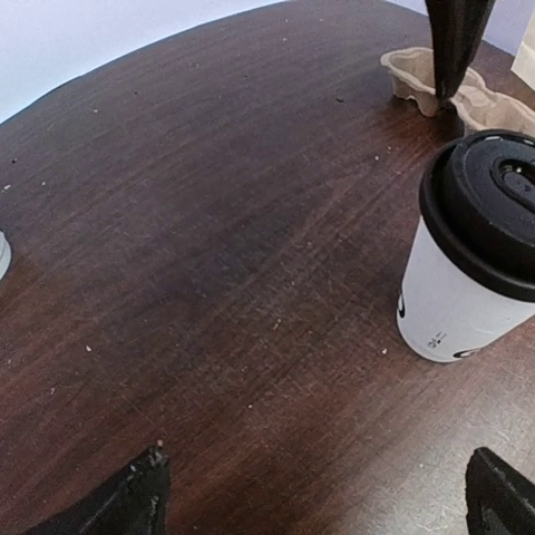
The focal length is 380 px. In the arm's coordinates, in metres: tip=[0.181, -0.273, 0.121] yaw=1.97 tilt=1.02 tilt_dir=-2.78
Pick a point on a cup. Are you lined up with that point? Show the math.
Cup: at (507, 244)
Going straight down, the gripper lands at: (306, 487)
Gap right in the image ≈ 0.065 m
Gap up in the image ≈ 0.070 m
Image right, in the arm's axes = (cos(yaw), sin(yaw)) = (cos(1.97), sin(1.97)) = (-0.389, 0.921)
Image up, in the arm's axes = (-sin(yaw), cos(yaw)) = (-0.921, -0.389)
Move = gap right × image right + gap up × image up = 0.065 × (-0.389, 0.921) + 0.070 × (-0.921, -0.389) = (-0.090, 0.033) m
Goal = tip + move = (0.181, -0.273) + (-0.090, 0.033) = (0.091, -0.240) m
Distance to move = √((-0.090)² + 0.033²) = 0.096 m
Lined up (within 0.02 m)? 0.096 ≥ 0.02, so no
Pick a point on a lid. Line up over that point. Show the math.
Lid: at (512, 212)
Going straight down, the gripper lands at: (306, 487)
Gap right in the image ≈ 0.071 m
Gap up in the image ≈ 0.084 m
Image right, in the arm's axes = (cos(yaw), sin(yaw)) = (cos(1.97), sin(1.97)) = (-0.389, 0.921)
Image up, in the arm's axes = (-sin(yaw), cos(yaw)) = (-0.921, -0.389)
Move = gap right × image right + gap up × image up = 0.071 × (-0.389, 0.921) + 0.084 × (-0.921, -0.389) = (-0.105, 0.033) m
Goal = tip + move = (0.181, -0.273) + (-0.105, 0.033) = (0.076, -0.240) m
Distance to move = √((-0.105)² + 0.033²) = 0.110 m
Lined up already (within 0.02 m)? 0.110 ≥ 0.02, so no
